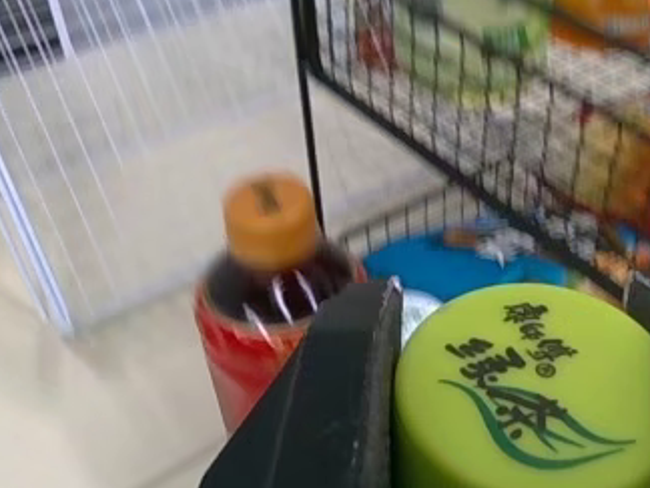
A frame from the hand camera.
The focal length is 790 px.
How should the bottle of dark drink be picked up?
Grip it gently around its sides and keep it upright, without squeezing hard enough to dent it.

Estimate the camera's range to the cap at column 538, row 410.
Approx. 7.4 cm.

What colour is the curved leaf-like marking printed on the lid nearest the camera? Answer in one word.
Green

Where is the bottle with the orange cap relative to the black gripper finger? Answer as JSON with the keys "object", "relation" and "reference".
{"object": "bottle with the orange cap", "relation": "next to", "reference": "black gripper finger"}

